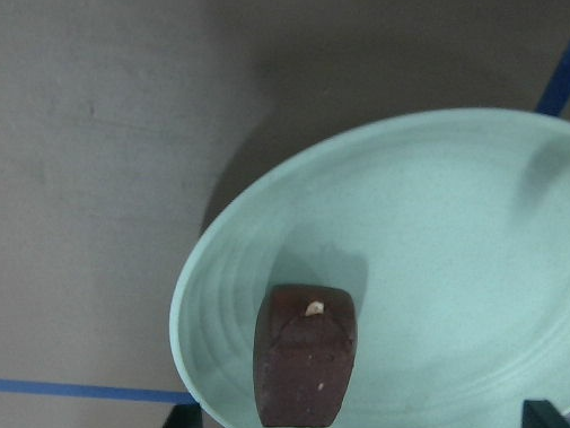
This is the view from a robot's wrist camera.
Q: Range to point <44, 112> in cm? Answer in JSON.
A: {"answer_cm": 17.3}
Q: So how far away from us is point <239, 259> in this picture in cm? Answer in JSON.
A: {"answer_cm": 19.9}
Q: How much distance separates the camera from point <18, 339> in cm? Answer in JSON.
A: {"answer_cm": 23.4}
